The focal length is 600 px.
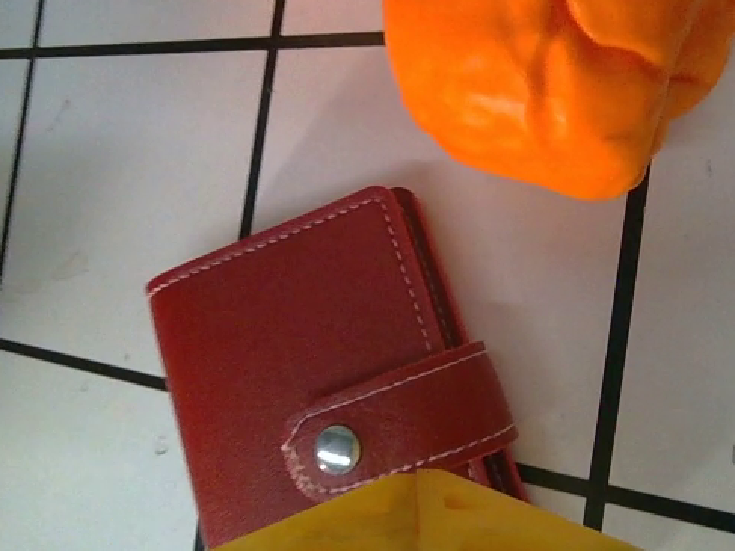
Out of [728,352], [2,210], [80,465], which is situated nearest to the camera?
[728,352]

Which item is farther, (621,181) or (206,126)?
(206,126)

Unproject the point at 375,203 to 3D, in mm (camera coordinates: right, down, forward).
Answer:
(2, -16, 130)

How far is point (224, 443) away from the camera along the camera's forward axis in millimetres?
139

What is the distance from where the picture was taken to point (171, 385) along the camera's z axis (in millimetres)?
149

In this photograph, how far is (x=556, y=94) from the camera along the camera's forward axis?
0.079 m

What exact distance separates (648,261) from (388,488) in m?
0.075

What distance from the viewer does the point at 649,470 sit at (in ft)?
0.387

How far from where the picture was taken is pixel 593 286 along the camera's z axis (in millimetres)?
126

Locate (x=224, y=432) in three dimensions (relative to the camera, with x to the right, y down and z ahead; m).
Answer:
(-0.033, 0.036, 0.140)

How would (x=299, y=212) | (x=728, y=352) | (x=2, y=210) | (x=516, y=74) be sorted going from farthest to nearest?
(x=2, y=210)
(x=299, y=212)
(x=728, y=352)
(x=516, y=74)

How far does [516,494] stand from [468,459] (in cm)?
1.9

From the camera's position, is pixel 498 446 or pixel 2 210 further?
pixel 2 210

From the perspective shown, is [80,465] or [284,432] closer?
[284,432]

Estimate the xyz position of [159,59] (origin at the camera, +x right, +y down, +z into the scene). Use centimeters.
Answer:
(-6.3, -6.6, 18.6)

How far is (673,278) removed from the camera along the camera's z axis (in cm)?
11.9

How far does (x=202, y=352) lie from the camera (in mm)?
144

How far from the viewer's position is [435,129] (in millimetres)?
104

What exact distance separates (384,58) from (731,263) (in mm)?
95

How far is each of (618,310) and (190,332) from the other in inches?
3.88

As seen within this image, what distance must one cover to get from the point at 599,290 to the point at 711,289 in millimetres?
22

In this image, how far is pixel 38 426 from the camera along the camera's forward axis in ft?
0.640

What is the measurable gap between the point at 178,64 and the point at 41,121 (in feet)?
0.196
